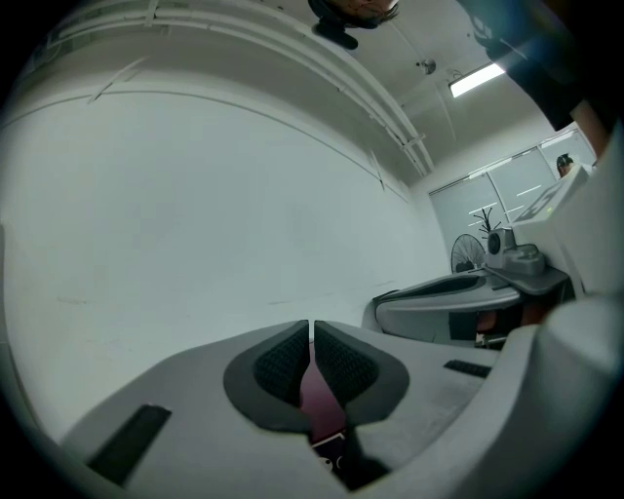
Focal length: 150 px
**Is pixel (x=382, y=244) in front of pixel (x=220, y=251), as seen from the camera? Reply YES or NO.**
NO

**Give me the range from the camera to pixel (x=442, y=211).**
around 1916 mm

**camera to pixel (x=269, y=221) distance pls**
around 593 mm

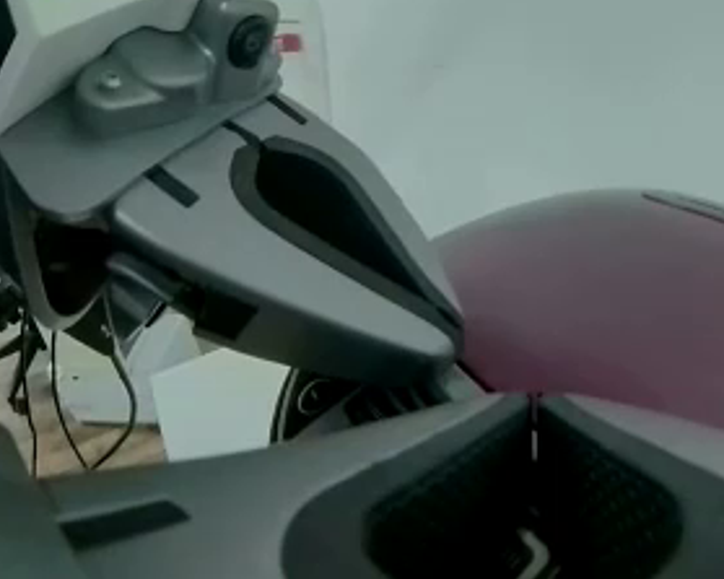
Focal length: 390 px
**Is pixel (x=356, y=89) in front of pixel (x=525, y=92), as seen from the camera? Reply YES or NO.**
NO

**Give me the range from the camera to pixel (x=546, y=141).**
around 539 mm

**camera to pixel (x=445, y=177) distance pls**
around 809 mm

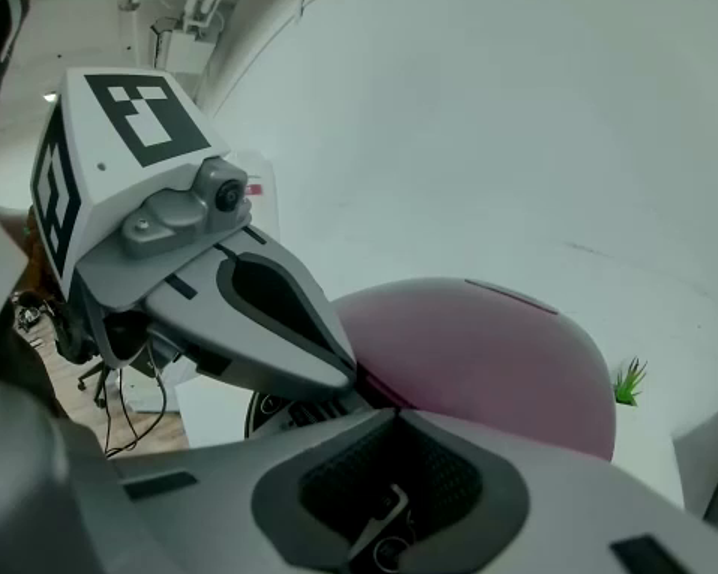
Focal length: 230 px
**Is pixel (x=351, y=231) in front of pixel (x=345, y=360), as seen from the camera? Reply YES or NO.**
NO

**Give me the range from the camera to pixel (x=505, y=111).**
around 344 mm

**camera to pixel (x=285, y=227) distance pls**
around 1173 mm

